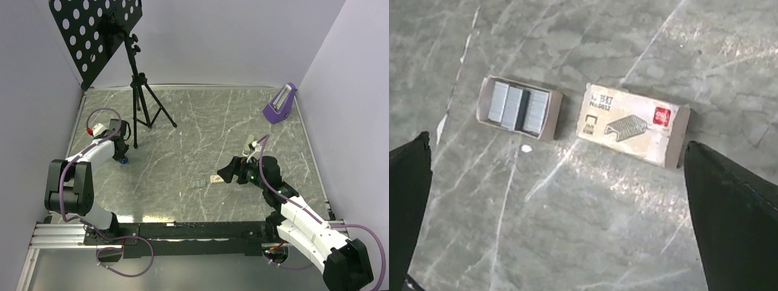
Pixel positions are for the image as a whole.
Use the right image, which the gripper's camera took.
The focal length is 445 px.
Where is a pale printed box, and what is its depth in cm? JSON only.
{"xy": [635, 124], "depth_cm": 22.3}
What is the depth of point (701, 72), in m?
0.223
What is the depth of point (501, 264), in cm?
28.7
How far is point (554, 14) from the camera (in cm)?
28.4
